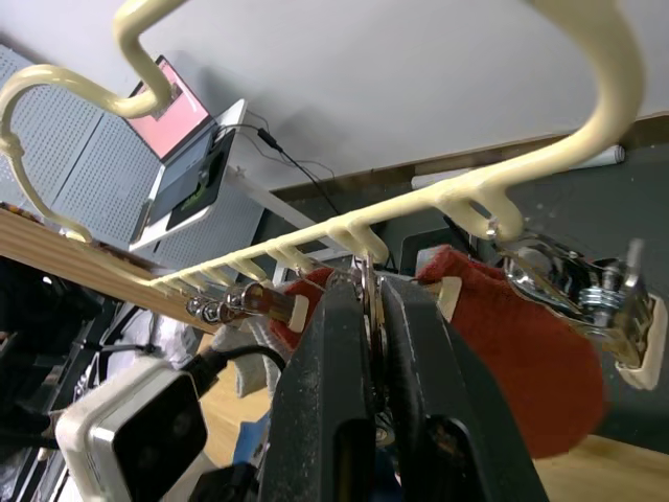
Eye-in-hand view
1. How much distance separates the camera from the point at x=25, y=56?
It's roughly 1.426 m from the lens.
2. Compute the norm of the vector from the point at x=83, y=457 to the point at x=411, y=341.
~0.162 m
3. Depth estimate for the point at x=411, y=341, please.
0.070 m or so.
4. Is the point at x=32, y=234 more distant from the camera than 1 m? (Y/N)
N
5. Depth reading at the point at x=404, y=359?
Roughly 0.070 m from the viewpoint.
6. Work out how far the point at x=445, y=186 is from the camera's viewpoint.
It's roughly 0.098 m from the lens.
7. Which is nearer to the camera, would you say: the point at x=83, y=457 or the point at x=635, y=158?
The nearer one is the point at x=83, y=457.
